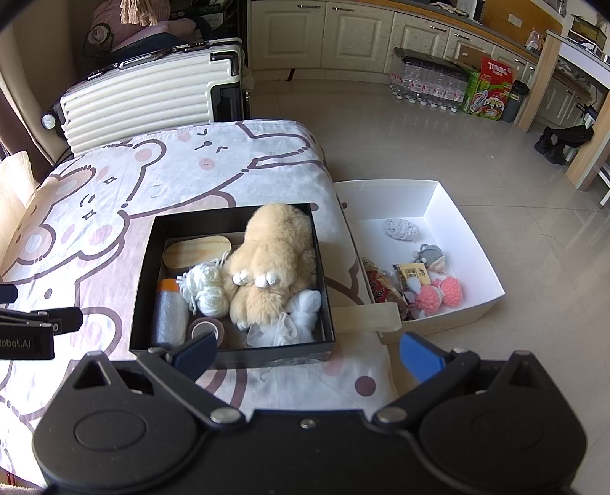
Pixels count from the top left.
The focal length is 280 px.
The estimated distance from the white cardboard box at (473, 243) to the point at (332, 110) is 825 millimeters.
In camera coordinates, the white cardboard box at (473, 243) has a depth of 504 millimeters.
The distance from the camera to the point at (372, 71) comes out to 1245 millimeters.
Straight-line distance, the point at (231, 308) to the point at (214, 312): 19 millimeters.
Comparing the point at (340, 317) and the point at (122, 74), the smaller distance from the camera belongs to the point at (340, 317).
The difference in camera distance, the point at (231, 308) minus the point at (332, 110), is -735 millimeters.
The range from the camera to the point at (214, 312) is 291 millimeters.
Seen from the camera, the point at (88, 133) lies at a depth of 493 millimeters.
